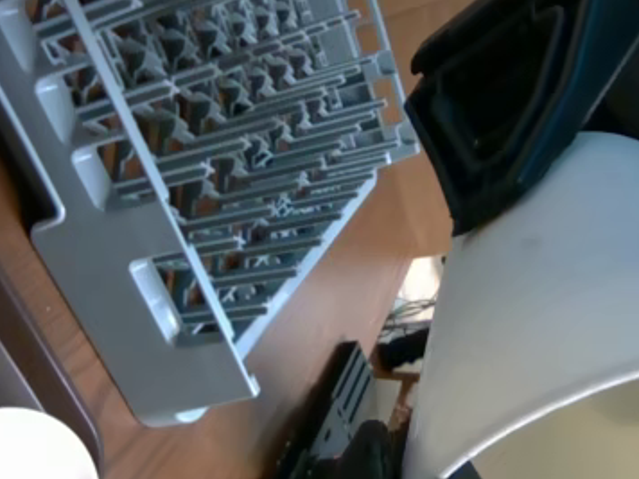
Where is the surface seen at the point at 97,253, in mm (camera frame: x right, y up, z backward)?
(-130, -9, -365)

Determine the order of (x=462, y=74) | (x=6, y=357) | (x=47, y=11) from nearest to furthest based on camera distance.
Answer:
(x=462, y=74), (x=47, y=11), (x=6, y=357)

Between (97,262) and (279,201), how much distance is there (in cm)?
22.6

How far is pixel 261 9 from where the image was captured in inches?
24.27

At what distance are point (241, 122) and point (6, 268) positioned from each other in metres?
0.245

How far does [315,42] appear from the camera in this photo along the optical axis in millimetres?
701

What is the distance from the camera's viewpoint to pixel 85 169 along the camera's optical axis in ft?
1.126

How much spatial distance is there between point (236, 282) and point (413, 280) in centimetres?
54.1

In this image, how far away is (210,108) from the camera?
20.35 inches

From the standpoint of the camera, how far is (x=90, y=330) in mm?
395

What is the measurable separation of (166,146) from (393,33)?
507mm

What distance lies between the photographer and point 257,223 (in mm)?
569

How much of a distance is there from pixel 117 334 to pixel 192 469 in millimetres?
141

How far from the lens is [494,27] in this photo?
0.145 m

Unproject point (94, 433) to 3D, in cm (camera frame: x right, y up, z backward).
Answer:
(-14.0, -12.2, -38.5)

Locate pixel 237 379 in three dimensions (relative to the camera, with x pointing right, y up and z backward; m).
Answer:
(-0.050, -0.089, -0.378)

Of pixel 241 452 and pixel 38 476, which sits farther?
pixel 241 452

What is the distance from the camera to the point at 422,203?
3.254 ft

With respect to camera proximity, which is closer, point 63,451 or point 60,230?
point 63,451

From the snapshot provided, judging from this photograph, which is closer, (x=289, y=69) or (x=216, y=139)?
(x=216, y=139)

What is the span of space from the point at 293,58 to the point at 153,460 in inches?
17.27

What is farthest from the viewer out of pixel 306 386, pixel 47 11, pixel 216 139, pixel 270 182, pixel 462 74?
pixel 306 386

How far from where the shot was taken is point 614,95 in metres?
0.145
